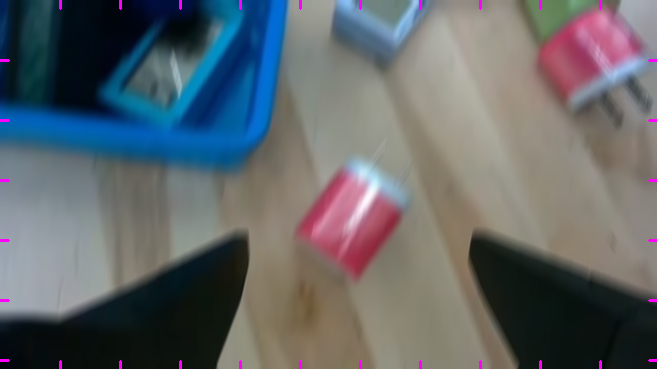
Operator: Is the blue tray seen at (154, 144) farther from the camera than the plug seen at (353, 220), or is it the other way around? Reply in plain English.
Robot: It's the plug.
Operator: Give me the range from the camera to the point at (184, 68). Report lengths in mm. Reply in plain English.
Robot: The camera is 134 millimeters from the point at (184, 68).
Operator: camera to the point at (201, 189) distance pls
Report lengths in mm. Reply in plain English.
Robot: I'd say 137 millimeters.
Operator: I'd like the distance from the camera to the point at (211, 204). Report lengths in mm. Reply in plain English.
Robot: Roughly 136 millimeters.
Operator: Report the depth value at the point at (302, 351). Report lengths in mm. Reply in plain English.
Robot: Close to 126 millimeters.
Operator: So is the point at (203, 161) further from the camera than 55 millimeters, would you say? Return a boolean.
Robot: True
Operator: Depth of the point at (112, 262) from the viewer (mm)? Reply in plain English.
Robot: That's 126 millimeters.
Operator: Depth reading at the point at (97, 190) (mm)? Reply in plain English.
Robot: About 132 millimeters.
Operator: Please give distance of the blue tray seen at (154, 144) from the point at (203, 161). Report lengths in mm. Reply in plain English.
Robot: 47 millimeters or so.
